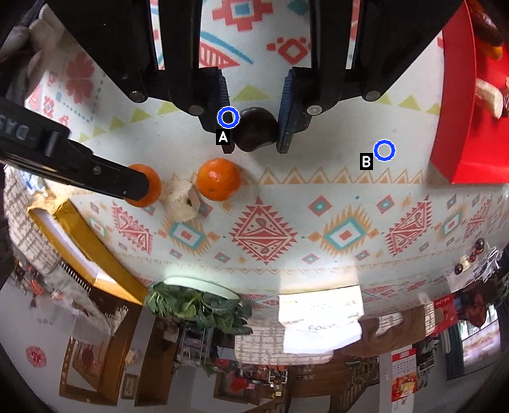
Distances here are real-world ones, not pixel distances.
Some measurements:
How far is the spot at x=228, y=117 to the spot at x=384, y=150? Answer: Close to 123 mm.
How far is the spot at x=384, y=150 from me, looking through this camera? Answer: 128 mm, roughly.
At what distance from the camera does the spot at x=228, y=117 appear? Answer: About 94 mm.
